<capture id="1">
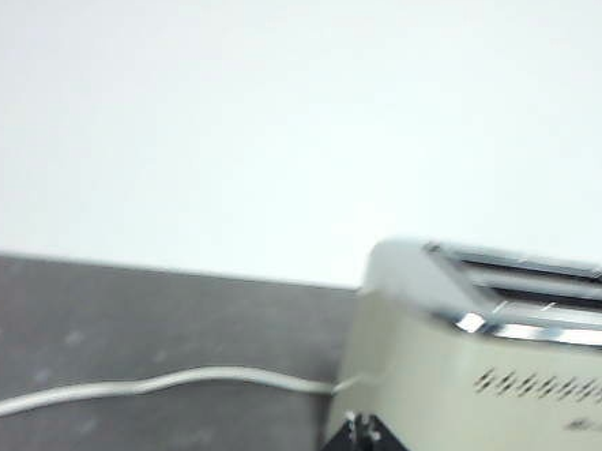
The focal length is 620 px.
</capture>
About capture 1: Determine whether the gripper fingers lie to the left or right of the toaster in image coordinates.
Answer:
Left
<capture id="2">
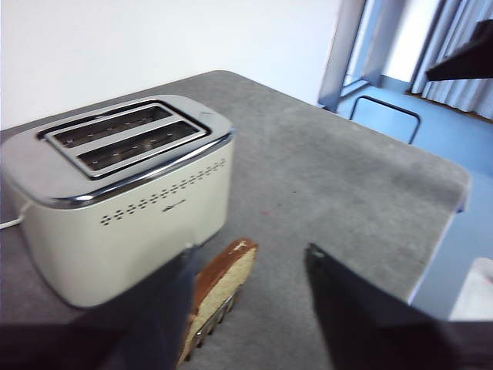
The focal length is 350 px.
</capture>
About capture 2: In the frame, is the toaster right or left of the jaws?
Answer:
Left
